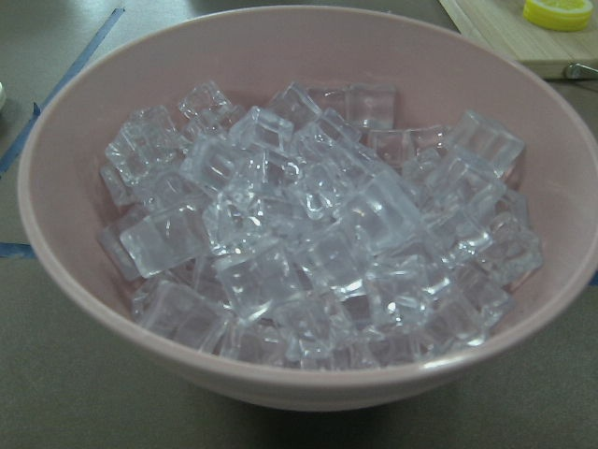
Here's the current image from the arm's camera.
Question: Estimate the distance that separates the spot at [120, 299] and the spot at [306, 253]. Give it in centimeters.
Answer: 7.0 centimeters

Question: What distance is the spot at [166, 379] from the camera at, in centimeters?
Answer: 19.4 centimeters

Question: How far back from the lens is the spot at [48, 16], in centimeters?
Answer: 44.3 centimeters

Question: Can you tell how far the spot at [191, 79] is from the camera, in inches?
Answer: 8.6 inches

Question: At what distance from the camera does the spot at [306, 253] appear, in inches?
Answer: 6.1 inches

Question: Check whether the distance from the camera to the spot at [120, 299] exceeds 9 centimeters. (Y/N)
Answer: Y

